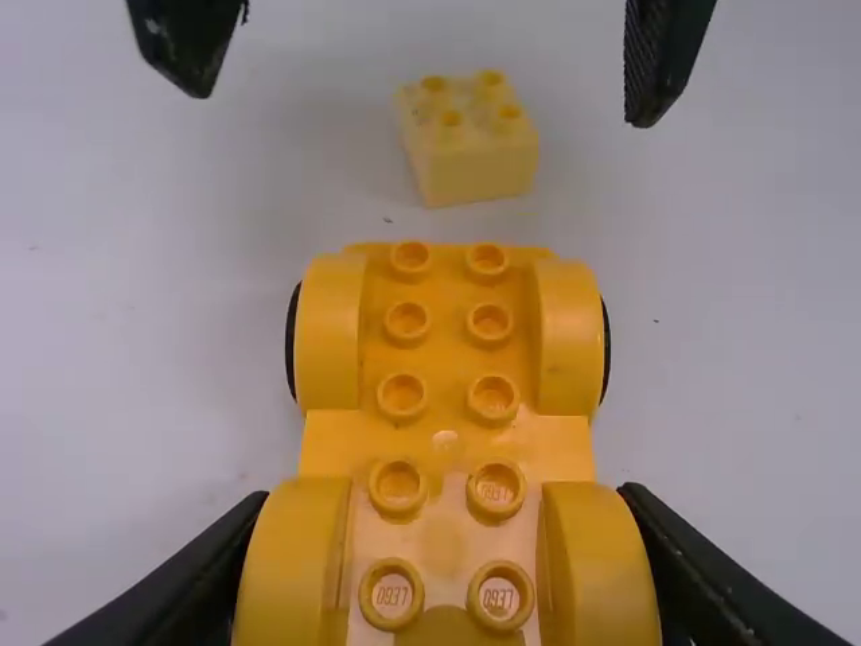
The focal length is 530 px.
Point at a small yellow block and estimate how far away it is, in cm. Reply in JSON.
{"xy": [471, 150], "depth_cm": 13.7}
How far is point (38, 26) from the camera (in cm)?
19.7
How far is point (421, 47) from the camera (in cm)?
20.1
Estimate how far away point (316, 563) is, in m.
0.069
